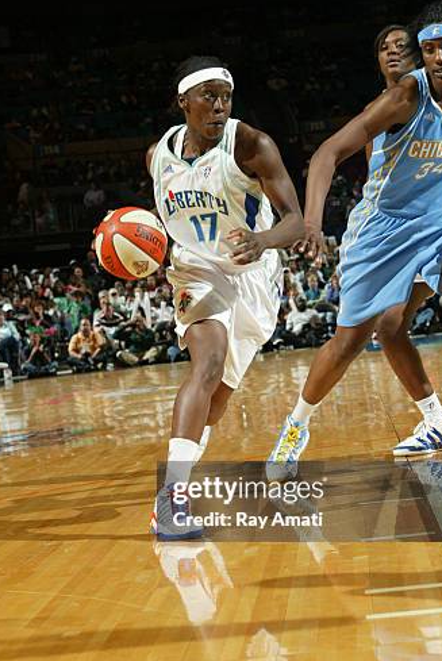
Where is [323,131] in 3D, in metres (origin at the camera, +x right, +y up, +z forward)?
(2.46, 4.76, 24.66)

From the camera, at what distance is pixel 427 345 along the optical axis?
44.4ft

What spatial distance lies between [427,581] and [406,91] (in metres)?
2.22

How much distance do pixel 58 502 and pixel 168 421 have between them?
9.81ft

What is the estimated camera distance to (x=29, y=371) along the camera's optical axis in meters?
17.0

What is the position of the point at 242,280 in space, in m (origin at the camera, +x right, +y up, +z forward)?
(0.09, 0.20, 4.08)

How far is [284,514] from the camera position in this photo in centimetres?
364

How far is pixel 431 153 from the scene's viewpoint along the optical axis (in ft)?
14.0

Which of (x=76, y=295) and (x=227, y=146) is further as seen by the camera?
(x=76, y=295)

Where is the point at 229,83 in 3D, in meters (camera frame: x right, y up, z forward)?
(0.03, 0.94, 3.90)

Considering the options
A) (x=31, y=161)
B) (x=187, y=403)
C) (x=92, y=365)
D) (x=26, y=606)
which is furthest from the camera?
(x=31, y=161)

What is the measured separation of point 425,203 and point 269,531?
1712 mm

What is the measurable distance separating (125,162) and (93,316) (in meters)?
6.97

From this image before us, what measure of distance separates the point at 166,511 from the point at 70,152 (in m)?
21.9

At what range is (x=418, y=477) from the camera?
4032mm

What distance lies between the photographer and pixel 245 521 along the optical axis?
3592 millimetres

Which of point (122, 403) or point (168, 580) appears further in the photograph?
point (122, 403)

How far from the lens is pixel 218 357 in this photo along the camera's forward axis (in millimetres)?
3811

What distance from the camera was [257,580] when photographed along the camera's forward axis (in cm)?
274

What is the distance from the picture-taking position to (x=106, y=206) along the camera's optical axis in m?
22.0

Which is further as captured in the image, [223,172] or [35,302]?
[35,302]

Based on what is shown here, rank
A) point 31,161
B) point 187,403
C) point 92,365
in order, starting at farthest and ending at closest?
point 31,161, point 92,365, point 187,403

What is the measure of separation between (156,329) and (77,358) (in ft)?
4.56
